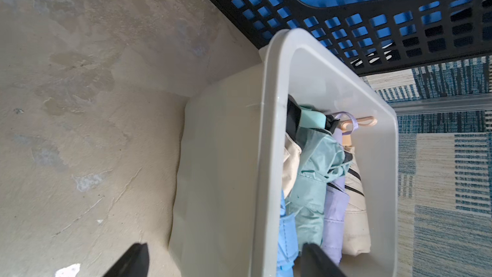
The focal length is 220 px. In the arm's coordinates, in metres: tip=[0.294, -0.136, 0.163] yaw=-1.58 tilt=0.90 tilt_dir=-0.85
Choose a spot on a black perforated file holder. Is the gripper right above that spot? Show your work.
Black perforated file holder: pixel (484, 17)
Going straight down, the gripper lands at: (118, 198)
Offset right in the picture ≈ 0.258 m
Offset up in the picture ≈ 0.160 m
Picture right, in the arm's axes = (cos(yaw), sin(yaw)) = (cos(-1.58), sin(-1.58)) = (-0.009, -1.000)
Picture up, in the arm's axes = (-sin(yaw), cos(yaw)) = (1.000, -0.009)
Move = offset right · picture right + offset up · picture up = 0.258 · (-0.009, -1.000) + 0.160 · (1.000, -0.009) = (0.158, -0.259) m
Goal = tip + move = (0.294, -0.136) + (0.158, -0.259) = (0.452, -0.395) m
Distance to move = √(0.158² + (-0.259)²) = 0.303 m
Lined up (within 0.02 m)? 0.303 ≥ 0.02, so no
